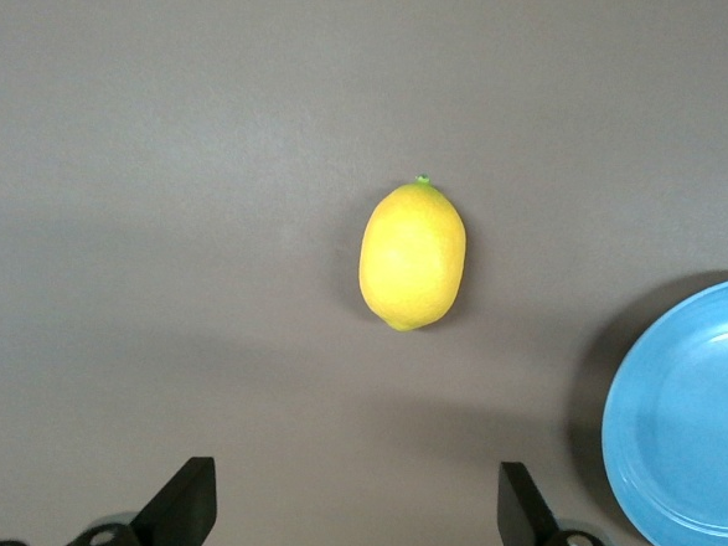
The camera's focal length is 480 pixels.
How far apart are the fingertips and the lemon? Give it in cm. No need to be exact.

14

